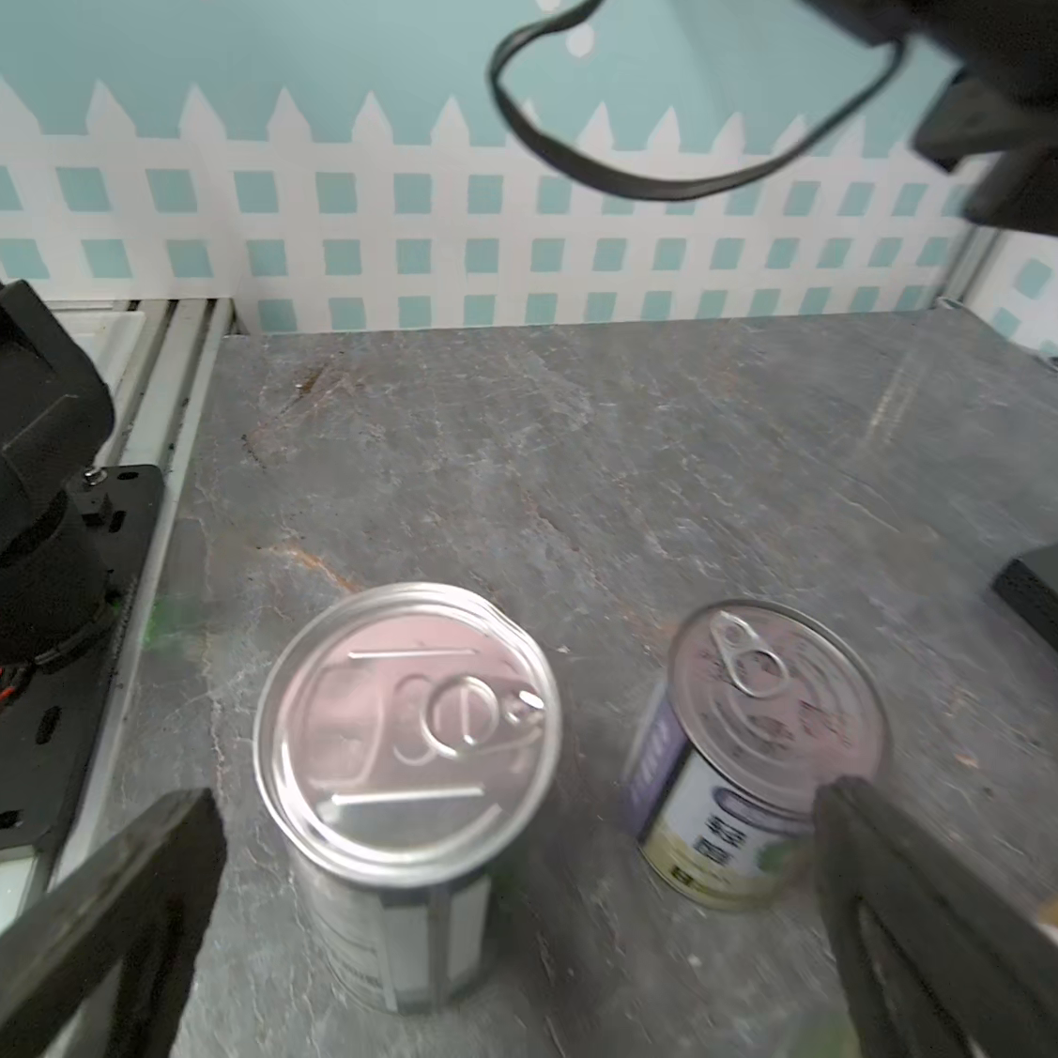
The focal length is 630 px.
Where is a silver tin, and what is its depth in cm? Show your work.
Position in the image: (407, 741)
Endpoints: (254, 733), (517, 838)
Span in the image = √((517 − 254)² + (838 − 733)²) = 283 px
Real span ≈ 6.8 cm
Distance from the camera = focal length × real span / span in the image = 630 × 6.8 / 283 = 15.1 cm
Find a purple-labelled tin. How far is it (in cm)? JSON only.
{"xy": [750, 759], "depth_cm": 20.0}
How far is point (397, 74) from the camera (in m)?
0.46
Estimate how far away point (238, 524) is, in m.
0.36
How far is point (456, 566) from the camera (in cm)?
35.2
